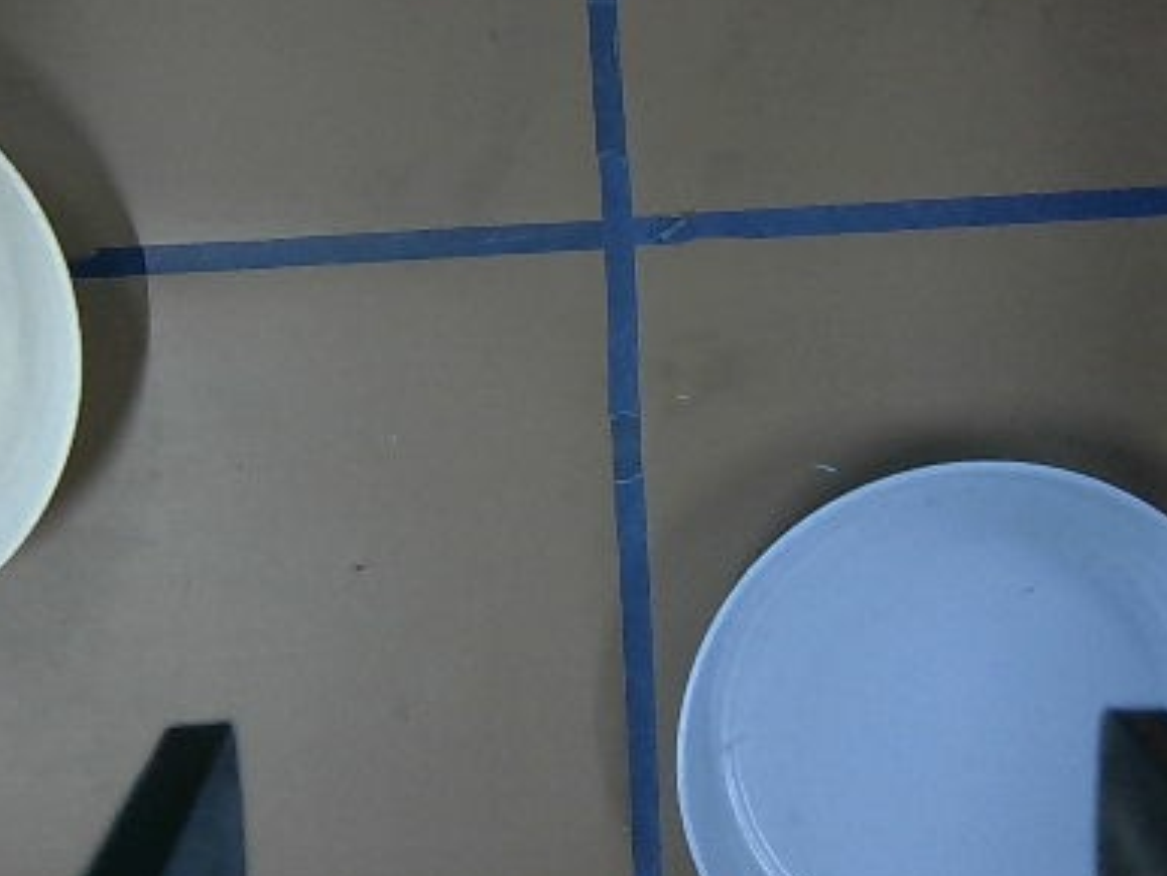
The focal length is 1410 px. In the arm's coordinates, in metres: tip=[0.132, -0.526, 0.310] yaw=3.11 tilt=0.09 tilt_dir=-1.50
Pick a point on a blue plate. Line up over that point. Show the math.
Blue plate: at (908, 672)
Spot straight below the gripper: (606, 397)
Offset right in the picture ~ 0.100 m
Offset up in the picture ~ -0.096 m
Picture right, in the arm's axes = (cos(yaw), sin(yaw)) = (cos(3.11), sin(3.11)) = (-1.000, 0.032)
Picture up, in the arm's axes = (-sin(yaw), cos(yaw)) = (-0.032, -1.000)
Move = offset right * picture right + offset up * picture up = 0.100 * (-1.000, 0.032) + (-0.096) * (-0.032, -1.000) = (-0.097, 0.099) m
Target = tip + move = (0.132, -0.526) + (-0.097, 0.099) = (0.035, -0.427) m
Distance to move = sqrt((-0.097)**2 + 0.099**2) = 0.139 m
Lined up to begin with (within 0.02 m)? 0.139 >= 0.02, so no
